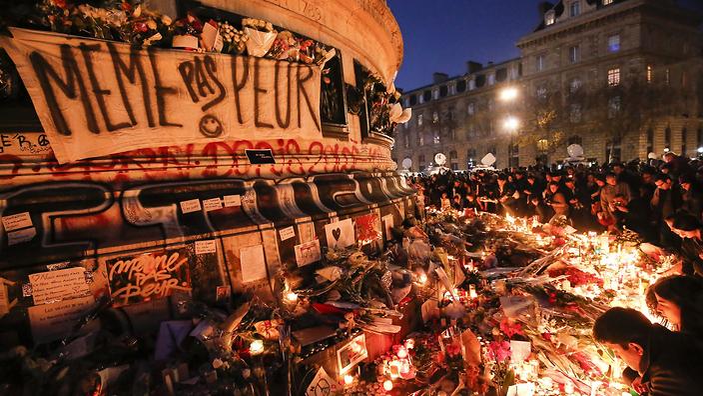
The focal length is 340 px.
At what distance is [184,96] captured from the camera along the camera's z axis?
4.12m

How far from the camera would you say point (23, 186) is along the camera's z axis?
3400mm

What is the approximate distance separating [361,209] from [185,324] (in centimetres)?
329

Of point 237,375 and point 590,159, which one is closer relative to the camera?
point 237,375

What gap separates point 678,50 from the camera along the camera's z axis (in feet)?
132

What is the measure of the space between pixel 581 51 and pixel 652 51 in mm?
6659

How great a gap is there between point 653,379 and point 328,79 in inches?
217

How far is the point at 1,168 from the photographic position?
10.9ft

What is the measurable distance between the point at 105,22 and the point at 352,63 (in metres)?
4.63

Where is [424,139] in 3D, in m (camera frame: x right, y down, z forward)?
(13.79, -10.97, 63.28)

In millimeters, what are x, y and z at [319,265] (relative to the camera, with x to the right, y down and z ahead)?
(-474, 984, 4918)

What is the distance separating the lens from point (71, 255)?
10.6ft

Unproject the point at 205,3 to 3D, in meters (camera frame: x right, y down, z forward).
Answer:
(-1.98, -2.62, 4.55)

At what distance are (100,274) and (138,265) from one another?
32 centimetres

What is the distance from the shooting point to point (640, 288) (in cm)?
484

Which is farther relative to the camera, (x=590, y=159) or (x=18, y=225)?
(x=590, y=159)

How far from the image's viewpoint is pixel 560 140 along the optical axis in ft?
131

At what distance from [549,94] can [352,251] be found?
152 feet

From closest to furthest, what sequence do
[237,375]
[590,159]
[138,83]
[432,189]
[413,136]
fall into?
[237,375]
[138,83]
[432,189]
[590,159]
[413,136]

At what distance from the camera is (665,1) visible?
3912 cm

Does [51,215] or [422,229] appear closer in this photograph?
[51,215]

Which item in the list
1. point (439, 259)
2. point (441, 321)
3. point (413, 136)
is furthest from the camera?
point (413, 136)

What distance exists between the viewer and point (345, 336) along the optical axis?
12.3ft
